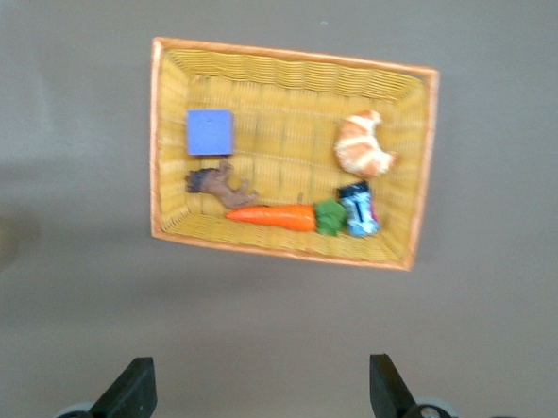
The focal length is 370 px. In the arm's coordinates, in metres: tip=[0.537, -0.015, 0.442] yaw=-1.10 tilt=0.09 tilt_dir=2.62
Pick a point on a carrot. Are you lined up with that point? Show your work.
Carrot: at (297, 217)
Where the gripper would land: (297, 223)
Gap right in the picture: about 0.001 m
Gap up in the picture: about 0.010 m
Picture right, in the arm's axes = (cos(yaw), sin(yaw)) = (cos(-1.10), sin(-1.10)) = (0.454, -0.891)
Picture up, in the arm's axes = (-sin(yaw), cos(yaw)) = (0.891, 0.454)
Move = gap right * picture right + gap up * picture up = 0.001 * (0.454, -0.891) + 0.010 * (0.891, 0.454) = (0.009, 0.004) m
New position = tip + move = (0.537, -0.015) + (0.009, 0.004) = (0.546, -0.011) m
Distance to move = sqrt(0.009^2 + 0.004^2) = 0.010 m
Lined up (within 0.02 m)? 0.010 < 0.02, so yes
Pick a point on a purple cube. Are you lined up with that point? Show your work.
Purple cube: at (209, 126)
Where the gripper would land: (297, 223)
Gap right in the picture: about -0.122 m
Gap up in the picture: about 0.144 m
Picture right, in the arm's axes = (cos(yaw), sin(yaw)) = (cos(-1.10), sin(-1.10)) = (0.454, -0.891)
Picture up, in the arm's axes = (-sin(yaw), cos(yaw)) = (0.891, 0.454)
Move = gap right * picture right + gap up * picture up = -0.122 * (0.454, -0.891) + 0.144 * (0.891, 0.454) = (0.073, 0.174) m
New position = tip + move = (0.537, -0.015) + (0.073, 0.174) = (0.610, 0.159) m
Distance to move = sqrt(0.073^2 + 0.174^2) = 0.189 m
Lined up (within 0.02 m)? 0.189 >= 0.02, so no
